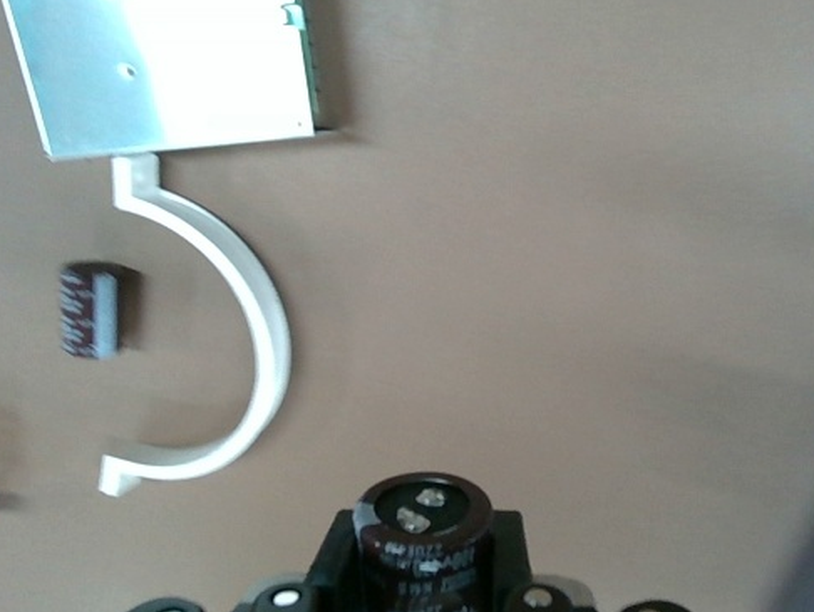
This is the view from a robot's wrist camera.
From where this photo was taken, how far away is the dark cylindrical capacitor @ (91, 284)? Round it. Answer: The dark cylindrical capacitor @ (91, 284) sits about 13 inches away.
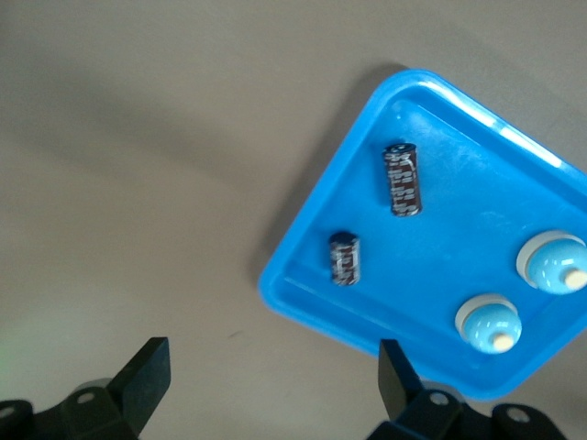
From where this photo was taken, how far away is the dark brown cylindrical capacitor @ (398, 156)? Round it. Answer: The dark brown cylindrical capacitor @ (398, 156) sits about 12 inches away.
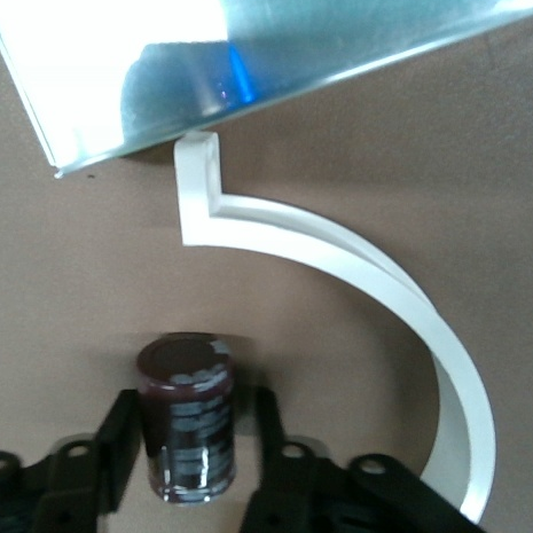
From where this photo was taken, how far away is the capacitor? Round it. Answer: The capacitor sits about 5 inches away.
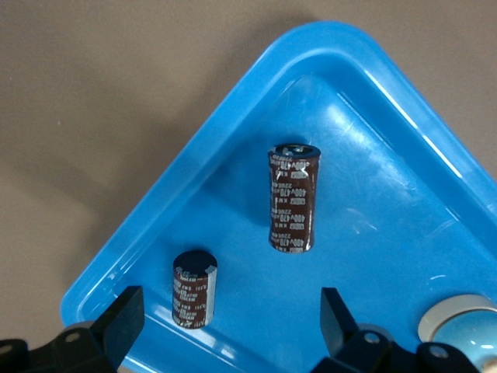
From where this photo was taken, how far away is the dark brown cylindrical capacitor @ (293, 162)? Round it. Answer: The dark brown cylindrical capacitor @ (293, 162) sits about 6 inches away.
